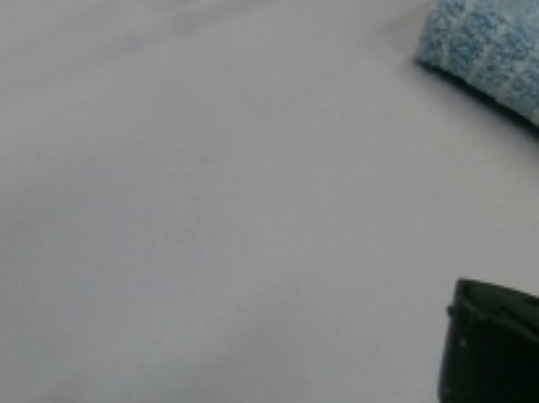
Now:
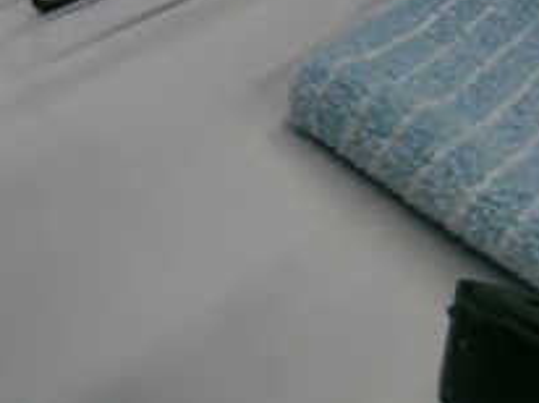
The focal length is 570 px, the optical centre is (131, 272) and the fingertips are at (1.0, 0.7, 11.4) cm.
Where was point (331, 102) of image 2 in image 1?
[467, 32]
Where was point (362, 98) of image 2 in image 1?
[498, 26]
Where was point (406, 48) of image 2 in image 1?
out of view
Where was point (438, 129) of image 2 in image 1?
out of view
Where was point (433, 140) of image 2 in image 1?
out of view
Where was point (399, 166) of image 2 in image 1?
[532, 86]
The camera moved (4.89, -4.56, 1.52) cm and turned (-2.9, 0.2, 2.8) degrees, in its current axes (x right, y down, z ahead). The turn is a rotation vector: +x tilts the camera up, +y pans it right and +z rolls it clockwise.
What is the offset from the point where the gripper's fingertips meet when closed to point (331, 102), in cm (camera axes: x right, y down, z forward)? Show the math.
Same point in image 1: (467, 32)
Lens distortion: small
With the camera's turn undone = (467, 32) rotated by (2.9, -0.2, -2.8) degrees = (459, -19)
Parallax in x = 459 - 331 = 128 px
Pixels from centre = 459 - 131 = 328 px
Depth = (focal length * move right - pixels from centre * move ahead) / parallax = (570 * 4.89 - 328 * 1.52) / 128 = (2787.3 - 498.56) / 128 = 2288.74 / 128 = 17.9 cm
Right of the camera = (x - centre x) * depth / focal length = (331 - 131) * 17.9 / 570 = 6.3 cm
Down from the camera = (y - centre y) * depth / focal length = (102 - 272) * 17.9 / 570 = -5.3 cm
From the fingertips = (right, down, depth) - fingertips = (6.3, -5.3, 17.9) - (1.0, 0.7, 11.4) = (5.3, -6.0, 6.5) cm
Between the fingers? no
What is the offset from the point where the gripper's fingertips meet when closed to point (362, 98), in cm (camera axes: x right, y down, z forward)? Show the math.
Same point in image 1: (498, 26)
Lens distortion: small
With the camera's turn undone = (498, 26) rotated by (2.9, -0.2, -2.8) degrees = (491, -27)
Parallax in x = 491 - 362 = 129 px
Pixels from centre = 491 - 131 = 360 px
Depth = (focal length * move right - pixels from centre * move ahead) / parallax = (570 * 4.89 - 360 * 1.52) / 129 = (2787.3 - 547.2) / 129 = 2240.1 / 129 = 17.4 cm
Right of the camera = (x - centre x) * depth / focal length = (362 - 131) * 17.4 / 570 = 7.1 cm
Down from the camera = (y - centre y) * depth / focal length = (98 - 272) * 17.4 / 570 = -5.3 cm
From the fingertips = (right, down, depth) - fingertips = (7.1, -5.3, 17.4) - (1.0, 0.7, 11.4) = (6.1, -6.0, 6.0) cm
Between the fingers? no
